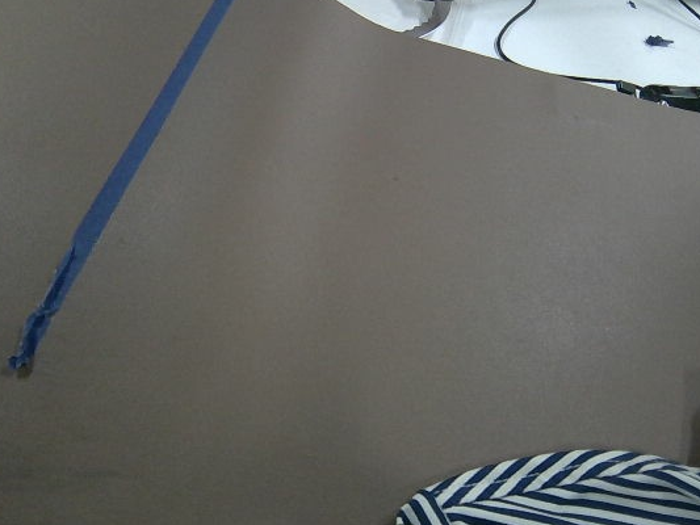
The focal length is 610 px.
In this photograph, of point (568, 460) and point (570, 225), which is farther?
point (570, 225)

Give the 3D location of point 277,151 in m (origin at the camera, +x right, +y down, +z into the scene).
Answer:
(-0.035, -0.055, 0.301)

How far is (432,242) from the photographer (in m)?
0.29

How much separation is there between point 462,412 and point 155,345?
12.3 cm

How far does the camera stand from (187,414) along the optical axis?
0.736 feet

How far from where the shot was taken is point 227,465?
21.7cm

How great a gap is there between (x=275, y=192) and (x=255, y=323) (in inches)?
2.74

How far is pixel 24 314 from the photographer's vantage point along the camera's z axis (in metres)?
0.24

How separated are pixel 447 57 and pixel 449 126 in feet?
0.19

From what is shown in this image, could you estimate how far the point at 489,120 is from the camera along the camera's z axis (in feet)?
1.11

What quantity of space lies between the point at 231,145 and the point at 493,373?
0.535 feet

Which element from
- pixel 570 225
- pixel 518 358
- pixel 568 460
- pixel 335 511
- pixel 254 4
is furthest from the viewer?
pixel 254 4

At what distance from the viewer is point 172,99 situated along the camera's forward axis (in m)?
0.31

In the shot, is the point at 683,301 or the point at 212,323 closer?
the point at 212,323

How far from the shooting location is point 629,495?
0.23 metres

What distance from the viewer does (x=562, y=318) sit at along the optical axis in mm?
273

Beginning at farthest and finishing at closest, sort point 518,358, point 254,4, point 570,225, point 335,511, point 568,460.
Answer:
point 254,4
point 570,225
point 518,358
point 568,460
point 335,511

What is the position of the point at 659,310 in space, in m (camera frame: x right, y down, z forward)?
(0.145, 0.023, 0.284)

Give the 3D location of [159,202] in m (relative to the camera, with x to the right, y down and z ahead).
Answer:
(-0.085, -0.027, 0.274)

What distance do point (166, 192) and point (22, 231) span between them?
6.0 cm

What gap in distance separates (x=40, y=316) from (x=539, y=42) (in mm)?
500

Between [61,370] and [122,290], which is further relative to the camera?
[122,290]

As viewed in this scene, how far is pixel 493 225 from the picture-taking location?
11.69 inches
